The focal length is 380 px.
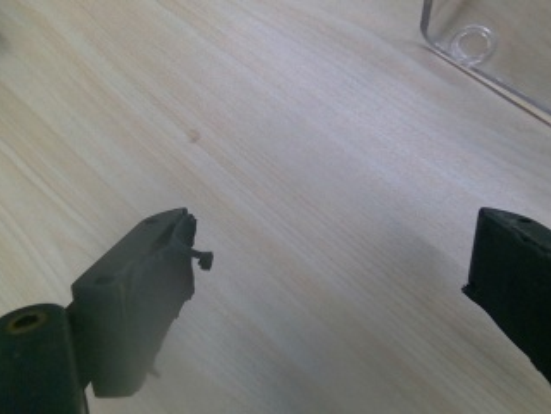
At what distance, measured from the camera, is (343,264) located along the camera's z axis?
0.476ft

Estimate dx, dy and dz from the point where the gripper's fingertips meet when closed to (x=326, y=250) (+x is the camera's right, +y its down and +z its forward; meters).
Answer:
(0.005, 0.011, 0.036)

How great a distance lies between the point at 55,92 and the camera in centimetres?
19.6

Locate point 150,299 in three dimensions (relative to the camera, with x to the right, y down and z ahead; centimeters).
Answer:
(-2.5, 1.8, 7.5)

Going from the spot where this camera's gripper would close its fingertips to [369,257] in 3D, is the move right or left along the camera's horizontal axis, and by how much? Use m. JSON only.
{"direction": "right", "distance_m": 0.021}

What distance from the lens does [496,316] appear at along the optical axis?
0.273ft

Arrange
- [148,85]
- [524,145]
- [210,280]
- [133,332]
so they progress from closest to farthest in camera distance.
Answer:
[133,332]
[524,145]
[210,280]
[148,85]

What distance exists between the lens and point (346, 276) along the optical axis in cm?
14.4

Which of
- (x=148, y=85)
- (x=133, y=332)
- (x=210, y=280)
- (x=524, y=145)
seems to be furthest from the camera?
(x=148, y=85)

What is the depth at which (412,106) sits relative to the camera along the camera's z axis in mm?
145

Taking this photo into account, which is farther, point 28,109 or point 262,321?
point 28,109

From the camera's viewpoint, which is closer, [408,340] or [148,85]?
[408,340]

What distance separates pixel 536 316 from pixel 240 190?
0.379 feet

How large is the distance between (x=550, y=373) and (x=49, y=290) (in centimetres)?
19.5

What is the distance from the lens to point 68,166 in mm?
188

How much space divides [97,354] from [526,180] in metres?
0.142

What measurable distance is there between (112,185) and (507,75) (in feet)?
0.571

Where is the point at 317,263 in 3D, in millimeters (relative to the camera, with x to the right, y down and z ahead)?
(17, 22, 148)

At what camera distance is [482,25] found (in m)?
0.141

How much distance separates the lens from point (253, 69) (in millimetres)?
166

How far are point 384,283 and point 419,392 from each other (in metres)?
0.040

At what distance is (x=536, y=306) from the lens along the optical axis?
7.1 centimetres

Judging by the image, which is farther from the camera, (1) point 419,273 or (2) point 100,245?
(2) point 100,245

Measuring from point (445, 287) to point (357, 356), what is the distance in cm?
4.2

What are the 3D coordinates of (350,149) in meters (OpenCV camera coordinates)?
(0.030, -0.023, 0.150)

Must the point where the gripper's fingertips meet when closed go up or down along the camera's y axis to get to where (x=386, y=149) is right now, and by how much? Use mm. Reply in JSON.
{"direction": "up", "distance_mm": 29}

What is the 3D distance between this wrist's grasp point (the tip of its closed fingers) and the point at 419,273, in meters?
0.050
